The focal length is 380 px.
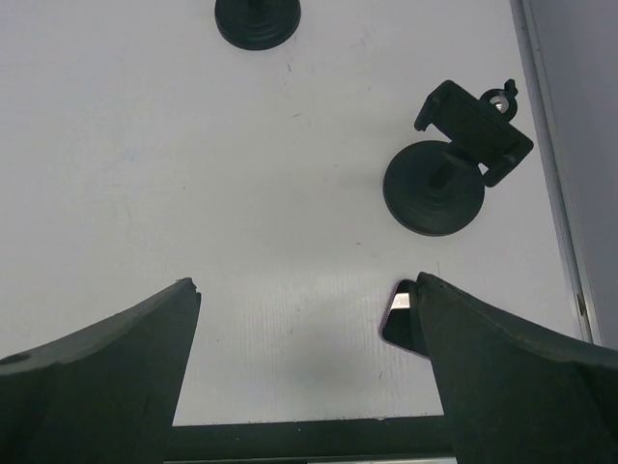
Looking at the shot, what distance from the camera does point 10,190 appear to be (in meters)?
0.446

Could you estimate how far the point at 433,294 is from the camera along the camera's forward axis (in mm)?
128

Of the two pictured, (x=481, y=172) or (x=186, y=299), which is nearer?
(x=186, y=299)

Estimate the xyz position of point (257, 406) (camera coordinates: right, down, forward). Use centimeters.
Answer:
(-5.4, 17.4, 38.6)

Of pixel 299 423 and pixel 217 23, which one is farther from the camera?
pixel 217 23

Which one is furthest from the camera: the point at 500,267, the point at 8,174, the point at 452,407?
the point at 8,174

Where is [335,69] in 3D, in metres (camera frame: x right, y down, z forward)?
(0.031, -0.208, 0.464)

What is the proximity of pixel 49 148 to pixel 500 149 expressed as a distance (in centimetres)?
49.5

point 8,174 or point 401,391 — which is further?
point 8,174

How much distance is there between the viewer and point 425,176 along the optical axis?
418mm

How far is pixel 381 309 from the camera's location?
15.80 inches

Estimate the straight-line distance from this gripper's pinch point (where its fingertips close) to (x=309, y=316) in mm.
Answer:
262

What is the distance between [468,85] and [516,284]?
0.241 metres

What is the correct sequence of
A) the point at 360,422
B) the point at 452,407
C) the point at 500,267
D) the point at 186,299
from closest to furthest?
1. the point at 452,407
2. the point at 186,299
3. the point at 360,422
4. the point at 500,267

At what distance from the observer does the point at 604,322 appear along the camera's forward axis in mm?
405

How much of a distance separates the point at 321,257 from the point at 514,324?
326mm

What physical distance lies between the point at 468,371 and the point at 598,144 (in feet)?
1.433

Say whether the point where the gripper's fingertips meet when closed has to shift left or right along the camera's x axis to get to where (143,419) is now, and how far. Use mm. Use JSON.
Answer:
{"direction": "left", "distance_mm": 43}

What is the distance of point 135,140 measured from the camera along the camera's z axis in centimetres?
45.4

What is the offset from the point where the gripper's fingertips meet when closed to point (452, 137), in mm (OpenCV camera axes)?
(111, -94, 140)

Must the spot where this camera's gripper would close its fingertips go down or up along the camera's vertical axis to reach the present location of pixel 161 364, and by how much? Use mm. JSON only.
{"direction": "down", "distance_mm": 20}

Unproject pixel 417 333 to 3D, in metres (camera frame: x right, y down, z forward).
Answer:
(0.111, 0.099, 0.388)

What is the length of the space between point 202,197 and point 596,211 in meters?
0.445

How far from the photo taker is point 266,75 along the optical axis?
46.6cm

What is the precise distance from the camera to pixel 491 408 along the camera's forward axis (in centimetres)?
8.8

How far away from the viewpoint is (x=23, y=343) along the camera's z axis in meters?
0.407

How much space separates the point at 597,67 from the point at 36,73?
66.9cm
